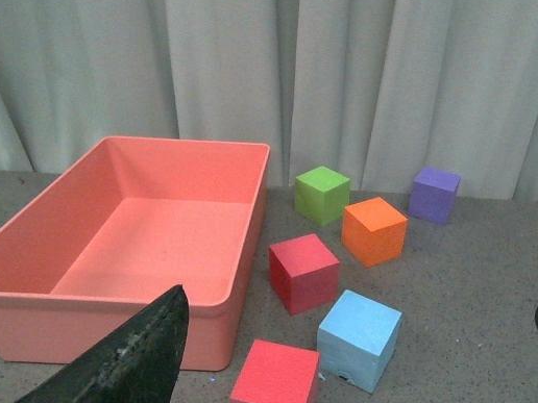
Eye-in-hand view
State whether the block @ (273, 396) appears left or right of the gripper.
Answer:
The answer is left.
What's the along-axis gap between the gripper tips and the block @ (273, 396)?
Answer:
0.133 m forward.
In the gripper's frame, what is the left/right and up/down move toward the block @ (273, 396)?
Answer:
Go 0.046 m left and 0.208 m down.
